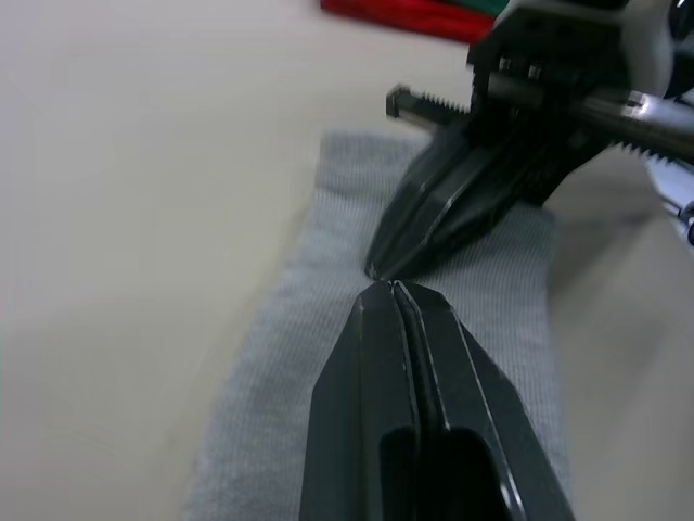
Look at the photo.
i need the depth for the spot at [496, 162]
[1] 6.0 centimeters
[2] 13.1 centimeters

2

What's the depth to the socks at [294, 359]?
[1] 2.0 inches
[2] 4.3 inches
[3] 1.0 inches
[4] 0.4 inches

2

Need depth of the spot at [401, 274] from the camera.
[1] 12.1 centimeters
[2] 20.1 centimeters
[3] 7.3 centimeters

1

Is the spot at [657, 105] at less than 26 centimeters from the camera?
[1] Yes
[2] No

1

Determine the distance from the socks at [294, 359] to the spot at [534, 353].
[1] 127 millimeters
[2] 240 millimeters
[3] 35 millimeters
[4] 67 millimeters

4

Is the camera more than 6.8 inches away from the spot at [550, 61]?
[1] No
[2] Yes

1

